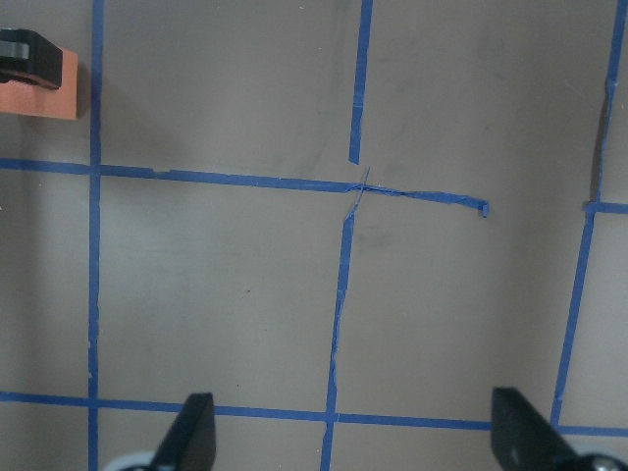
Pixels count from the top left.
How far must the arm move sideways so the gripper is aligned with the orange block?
248 mm to the left

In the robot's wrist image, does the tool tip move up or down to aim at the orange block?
up

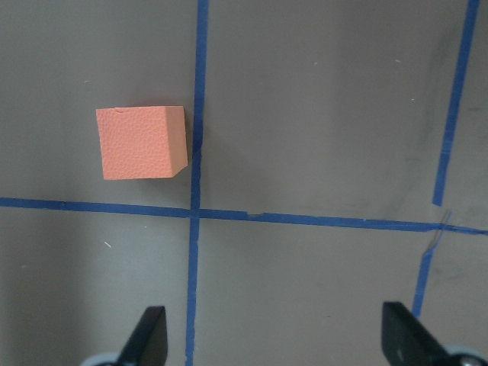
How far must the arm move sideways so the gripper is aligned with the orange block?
97 mm to the left

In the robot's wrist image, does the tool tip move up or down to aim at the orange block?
up

